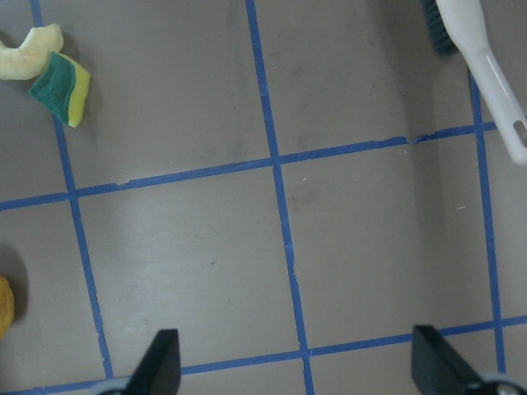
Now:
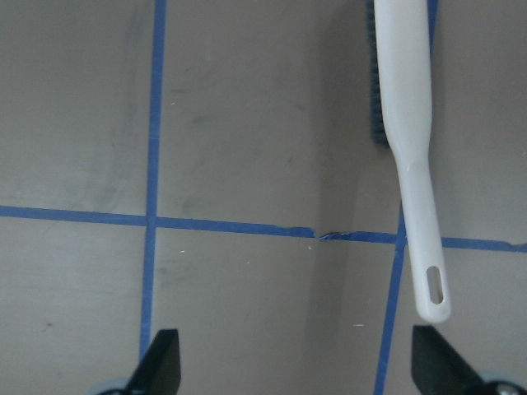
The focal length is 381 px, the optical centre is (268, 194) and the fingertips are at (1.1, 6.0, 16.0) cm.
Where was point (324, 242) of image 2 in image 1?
[416, 145]
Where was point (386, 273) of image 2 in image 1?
[473, 158]
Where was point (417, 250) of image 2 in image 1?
[500, 112]
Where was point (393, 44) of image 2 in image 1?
out of view
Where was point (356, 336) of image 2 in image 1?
[462, 217]
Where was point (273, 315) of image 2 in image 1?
[389, 215]
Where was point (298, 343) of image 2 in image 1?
[415, 234]
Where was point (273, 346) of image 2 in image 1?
[395, 242]
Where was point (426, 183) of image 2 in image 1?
[493, 62]
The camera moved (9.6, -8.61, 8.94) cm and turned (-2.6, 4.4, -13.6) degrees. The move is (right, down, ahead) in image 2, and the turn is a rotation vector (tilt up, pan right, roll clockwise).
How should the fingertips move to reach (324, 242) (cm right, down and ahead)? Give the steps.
Match in image 1: (416, 145)
Lens distortion: small
Without the rotation = (416, 145) rotated by (2.6, -4.4, 13.6) degrees = (393, 161)
Parallax in y = 161 - 242 = -81 px
Pixels from centre = 161 - 194 = -33 px
Depth = (focal length * move down - pixels from centre * move ahead) / parallax = (381 * (-8.61) - (-33) * 8.94) / (-81) = (-3280.41 - (-295.02)) / (-81) = -2985.39 / (-81) = 36.9 cm
Right of the camera = (x - centre x) * depth / focal length = (324 - 268) * 36.9 / 381 = 5.4 cm
Down from the camera = (y - centre y) * depth / focal length = (242 - 194) * 36.9 / 381 = 4.6 cm
From the fingertips = (right, down, depth) - fingertips = (5.4, 4.6, 36.9) - (1.1, 6.0, 16.0) = (4.3, -1.4, 20.9) cm
Would the fingertips close on that exact spot? no
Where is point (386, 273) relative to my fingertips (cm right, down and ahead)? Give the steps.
Match in image 1: (473, 158)
Lens distortion: small
Without the rotation = (473, 158) rotated by (2.6, -4.4, 13.6) degrees = (442, 187)
Parallax in y = 187 - 273 = -86 px
Pixels from centre = 187 - 194 = -7 px
Depth = (focal length * move down - pixels from centre * move ahead) / parallax = (381 * (-8.61) - (-7) * 8.94) / (-86) = (-3280.41 - (-62.58)) / (-86) = -3217.83 / (-86) = 37.4 cm
Right of the camera = (x - centre x) * depth / focal length = (386 - 268) * 37.4 / 381 = 11.6 cm
Down from the camera = (y - centre y) * depth / focal length = (273 - 194) * 37.4 / 381 = 7.8 cm
From the fingertips = (right, down, depth) - fingertips = (11.6, 7.8, 37.4) - (1.1, 6.0, 16.0) = (10.5, 1.8, 21.4) cm
Would the fingertips close on that exact spot? no
